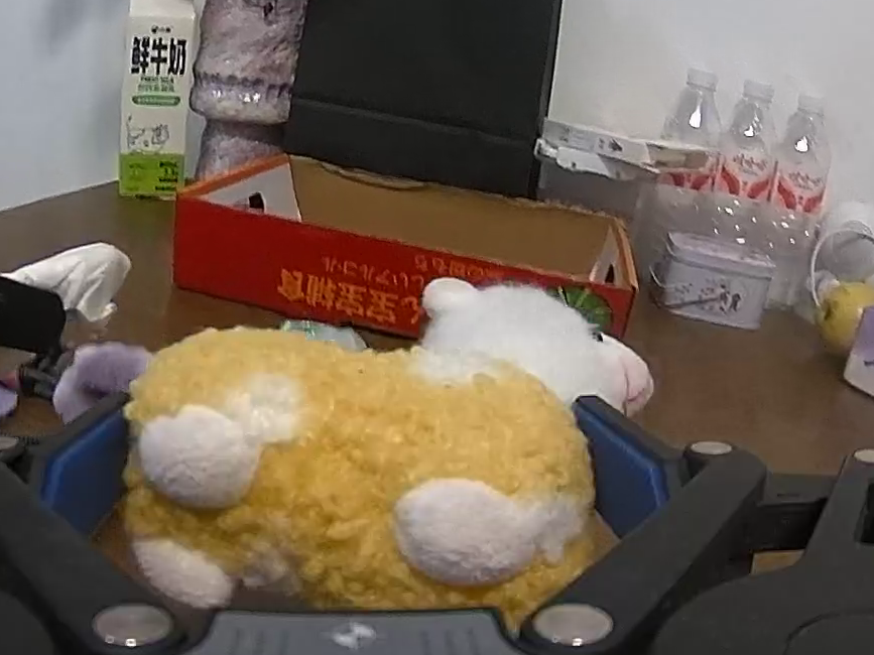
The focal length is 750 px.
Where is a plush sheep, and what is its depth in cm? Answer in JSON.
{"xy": [289, 463], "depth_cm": 11.5}
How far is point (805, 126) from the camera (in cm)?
68.0
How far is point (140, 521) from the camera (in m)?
0.116
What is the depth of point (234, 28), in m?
0.767
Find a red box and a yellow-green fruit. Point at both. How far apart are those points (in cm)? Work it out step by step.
Red box: pixel (294, 235), depth ~ 52.1 cm
Yellow-green fruit: pixel (844, 308), depth ~ 56.5 cm
Difference across the image ~ 48.3 cm
Depth difference = 56.5 - 52.1 = 4.4 cm
Distance = sqrt(difference across the image**2 + depth difference**2) = sqrt(48.3**2 + 4.4**2) = 48.5 cm
